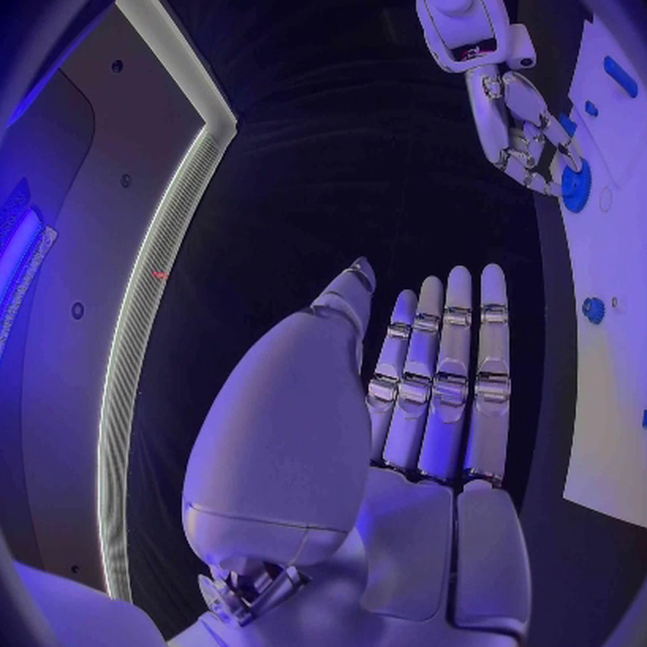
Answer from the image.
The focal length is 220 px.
Find the depth of the surface at 158,227. Give it in cm.
=> Maybe 117.0 cm.
Give me the direct distance from the surface at 184,241 to the surface at 157,424. Give it in cm.
=> Best guess: 92.6 cm.
Tell me how far into the scene the surface at 157,424 sits, measured from the camera. Give it in cm.
=> About 94.4 cm from the camera.
